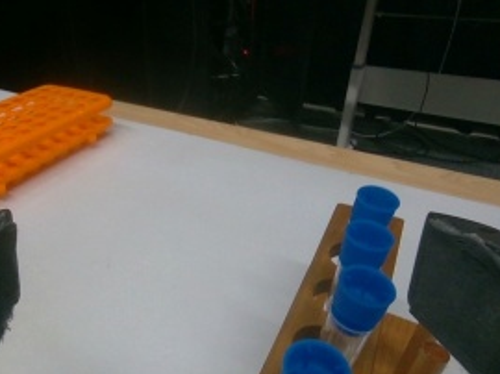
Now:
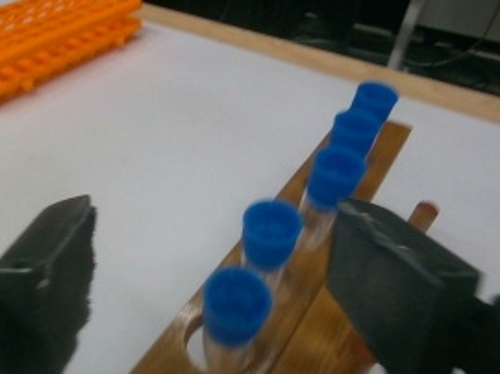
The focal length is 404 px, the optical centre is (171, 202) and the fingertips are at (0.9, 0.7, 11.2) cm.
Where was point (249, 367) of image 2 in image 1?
out of view
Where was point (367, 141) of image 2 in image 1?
[386, 252]
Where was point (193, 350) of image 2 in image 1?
out of view
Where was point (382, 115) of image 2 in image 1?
[386, 220]
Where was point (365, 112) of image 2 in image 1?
[372, 219]
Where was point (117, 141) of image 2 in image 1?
[99, 242]
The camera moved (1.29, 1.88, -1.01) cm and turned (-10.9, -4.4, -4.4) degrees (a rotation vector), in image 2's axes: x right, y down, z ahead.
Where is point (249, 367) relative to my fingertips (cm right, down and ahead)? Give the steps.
Same point in image 1: out of view, so can't triangulate
Depth by eye ≈ 12.7 cm
Right of the camera = (x - centre x) × depth / focal length = (249 - 171) × 12.7 / 404 = 2.5 cm
Down from the camera = (y - centre y) × depth / focal length = (367 - 202) × 12.7 / 404 = 5.2 cm
Offset = (right, down, depth) - fingertips = (2.5, 5.2, 12.7) - (0.9, 0.7, 11.2) = (1.6, 4.5, 1.5) cm
Between the fingers? no
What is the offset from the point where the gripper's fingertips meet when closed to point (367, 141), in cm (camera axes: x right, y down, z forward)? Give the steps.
Same point in image 1: (386, 252)
Lens distortion: small
Without the rotation = (386, 252) rotated by (10.9, 4.4, 4.4) degrees = (424, 194)
Disparity in x = 424 - 367 = 57 px
Pixels from centre = 424 - 171 = 253 px
Depth = (focal length × move right - pixels from centre × move ahead) / disparity = (404 × 1.29 - 253 × (-1.01)) / 57 = (521.16 - (-255.53)) / 57 = 776.69 / 57 = 13.6 cm
Right of the camera = (x - centre x) × depth / focal length = (367 - 171) × 13.6 / 404 = 6.6 cm
Down from the camera = (y - centre y) × depth / focal length = (141 - 202) × 13.6 / 404 = -2.1 cm
Offset = (right, down, depth) - fingertips = (6.6, -2.1, 13.6) - (0.9, 0.7, 11.2) = (5.7, -2.8, 2.4) cm
Between the fingers? no
